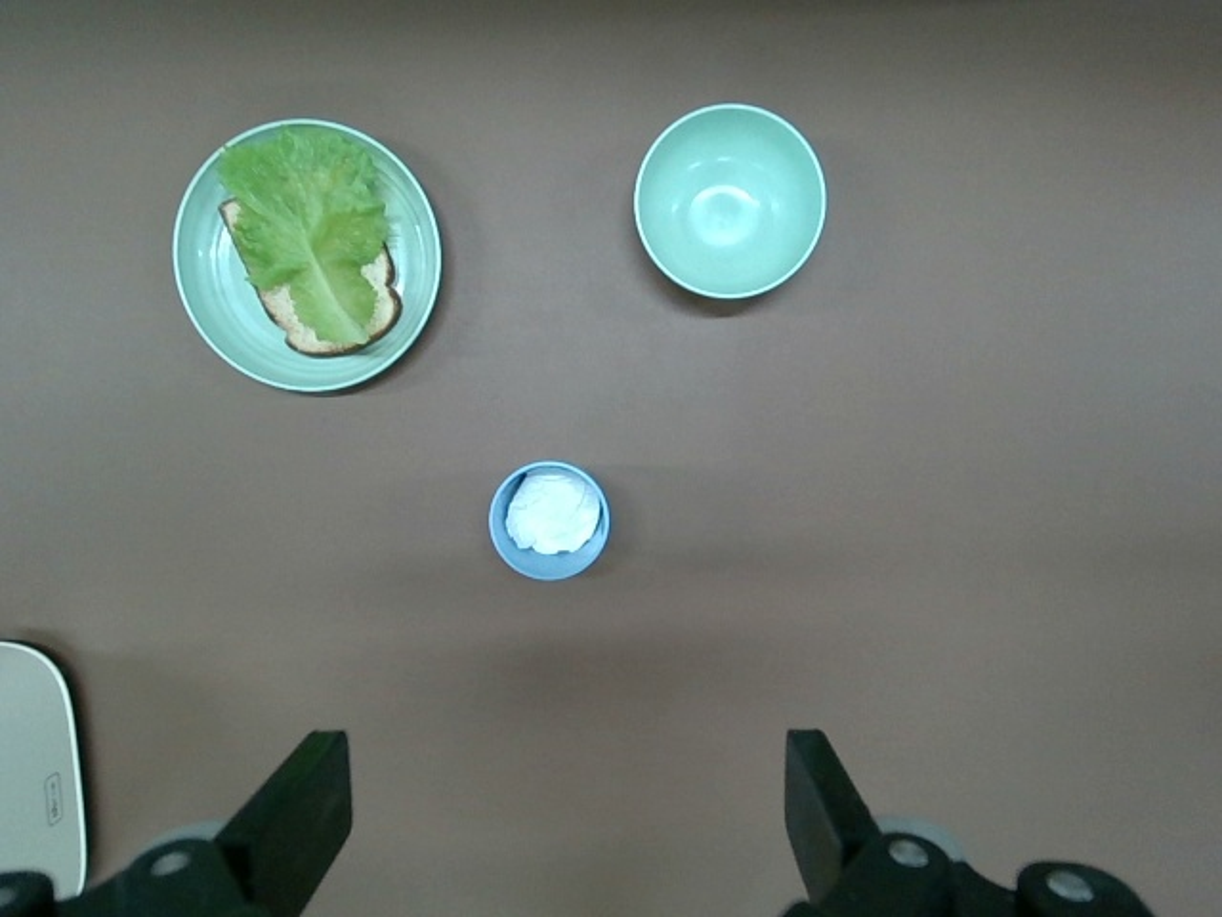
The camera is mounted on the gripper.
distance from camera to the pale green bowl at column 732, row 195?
55.4 cm
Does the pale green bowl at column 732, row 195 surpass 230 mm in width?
No
